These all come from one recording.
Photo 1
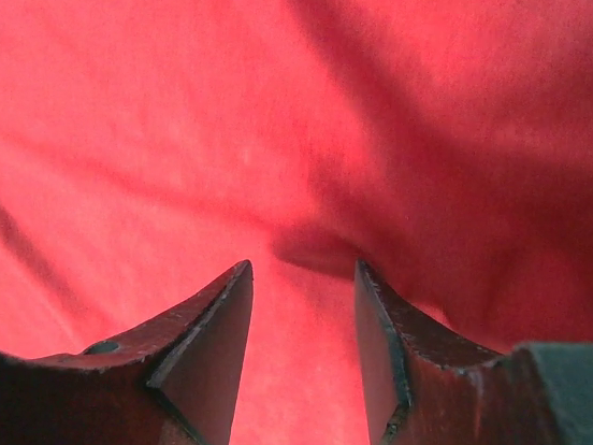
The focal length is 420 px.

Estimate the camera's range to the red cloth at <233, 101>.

Roughly 13.8 cm.

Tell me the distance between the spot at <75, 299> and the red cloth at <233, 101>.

Around 14.2 cm.

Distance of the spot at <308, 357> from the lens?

Around 17.7 cm.

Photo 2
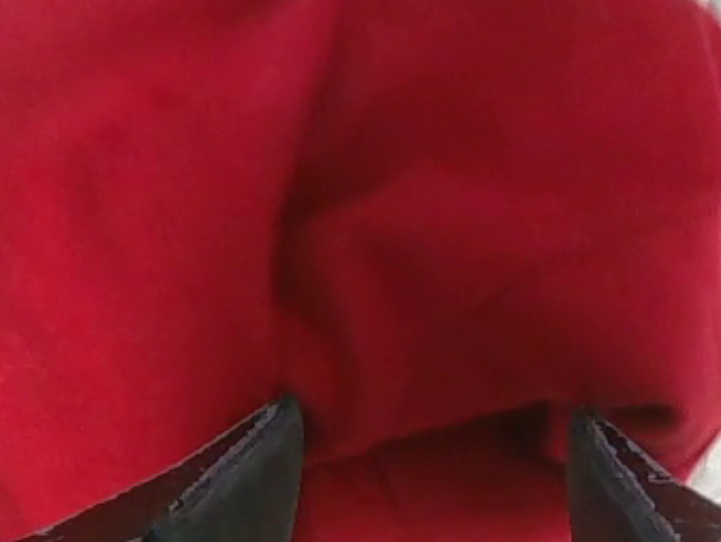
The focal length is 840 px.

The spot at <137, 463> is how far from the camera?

It's about 16.6 cm away.

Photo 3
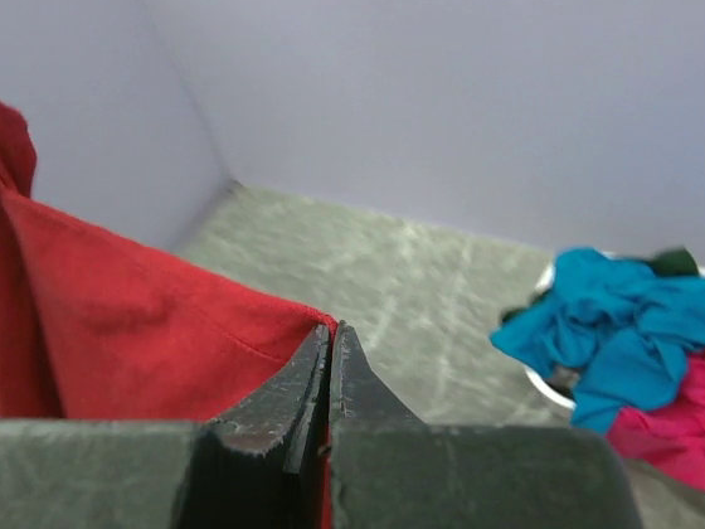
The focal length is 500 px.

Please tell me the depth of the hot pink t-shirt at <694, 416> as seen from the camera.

Estimated at 51.2 cm.

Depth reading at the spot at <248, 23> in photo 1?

Depth: 12.5 cm.

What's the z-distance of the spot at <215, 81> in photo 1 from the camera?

It's roughly 13.7 cm from the lens.

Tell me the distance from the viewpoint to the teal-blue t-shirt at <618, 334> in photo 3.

Looks like 53.4 cm.

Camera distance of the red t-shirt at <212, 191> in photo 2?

Roughly 15.1 cm from the viewpoint.

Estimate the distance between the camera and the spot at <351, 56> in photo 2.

Approximately 15.0 cm.

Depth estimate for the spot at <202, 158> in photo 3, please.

About 106.3 cm.

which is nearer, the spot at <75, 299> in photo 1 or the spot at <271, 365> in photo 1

That's the spot at <271, 365> in photo 1.

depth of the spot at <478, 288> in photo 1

Close to 13.4 cm.

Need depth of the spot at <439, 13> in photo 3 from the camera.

It's roughly 61.6 cm from the lens.

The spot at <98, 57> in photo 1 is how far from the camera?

Maybe 15.0 cm.

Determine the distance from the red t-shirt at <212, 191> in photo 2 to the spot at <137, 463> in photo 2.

Around 5.6 cm.

